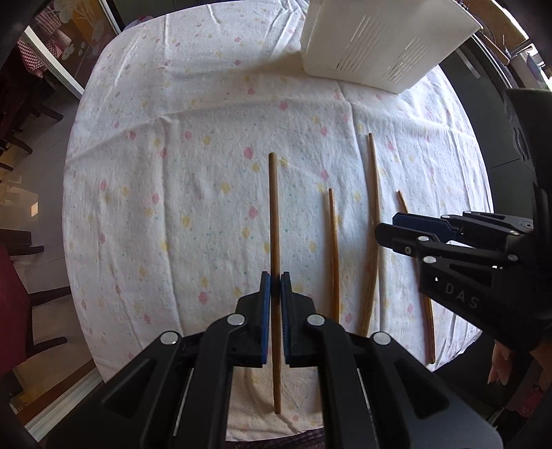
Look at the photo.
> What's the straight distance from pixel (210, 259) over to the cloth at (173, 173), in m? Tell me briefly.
Straight-line distance, pixel (210, 259) to the cloth at (173, 173): 0.080 meters.
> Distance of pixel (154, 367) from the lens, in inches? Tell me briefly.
From the viewpoint of this photo, pixel (154, 367) is 2.1 inches away.
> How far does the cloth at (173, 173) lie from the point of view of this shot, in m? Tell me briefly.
The camera sees the cloth at (173, 173) at a depth of 0.162 meters.
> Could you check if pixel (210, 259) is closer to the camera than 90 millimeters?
No
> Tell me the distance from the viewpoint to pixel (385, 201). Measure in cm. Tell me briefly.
The camera is separated from pixel (385, 201) by 17.9 centimeters.
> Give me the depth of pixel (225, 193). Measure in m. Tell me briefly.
The distance from the camera to pixel (225, 193) is 0.166 meters.
